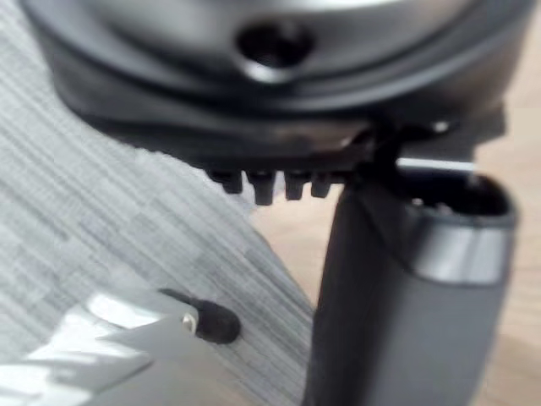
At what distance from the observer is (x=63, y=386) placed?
15.5 centimetres

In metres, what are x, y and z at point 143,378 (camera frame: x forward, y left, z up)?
(0.178, 0.098, -0.112)

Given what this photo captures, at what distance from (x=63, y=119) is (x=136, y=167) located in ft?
0.540

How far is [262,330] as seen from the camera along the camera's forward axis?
0.590 metres

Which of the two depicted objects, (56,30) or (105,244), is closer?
(56,30)

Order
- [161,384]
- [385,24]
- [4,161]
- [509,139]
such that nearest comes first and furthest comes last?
[385,24], [509,139], [161,384], [4,161]

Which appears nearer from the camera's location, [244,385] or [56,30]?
[56,30]

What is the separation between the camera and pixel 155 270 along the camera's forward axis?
533 mm

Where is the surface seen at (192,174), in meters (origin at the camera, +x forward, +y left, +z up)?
(0.585, 0.210, 0.106)

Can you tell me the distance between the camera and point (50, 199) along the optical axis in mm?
488

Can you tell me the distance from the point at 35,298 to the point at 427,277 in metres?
0.652

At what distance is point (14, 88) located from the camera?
481mm

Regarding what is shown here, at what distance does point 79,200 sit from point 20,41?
35.8 cm

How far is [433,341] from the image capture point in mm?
44

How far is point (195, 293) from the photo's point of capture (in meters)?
0.553

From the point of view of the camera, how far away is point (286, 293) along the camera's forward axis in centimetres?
62.0

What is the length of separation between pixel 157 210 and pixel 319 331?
22.08 inches

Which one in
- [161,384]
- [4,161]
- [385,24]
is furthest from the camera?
[4,161]

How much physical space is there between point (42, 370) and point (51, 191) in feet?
1.532

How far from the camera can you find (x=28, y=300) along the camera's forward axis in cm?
45.6

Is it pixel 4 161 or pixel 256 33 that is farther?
pixel 4 161

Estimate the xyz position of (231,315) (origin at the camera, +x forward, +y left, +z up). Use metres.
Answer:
(0.561, 0.113, -0.213)

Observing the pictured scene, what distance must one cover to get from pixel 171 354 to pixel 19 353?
18.09 inches
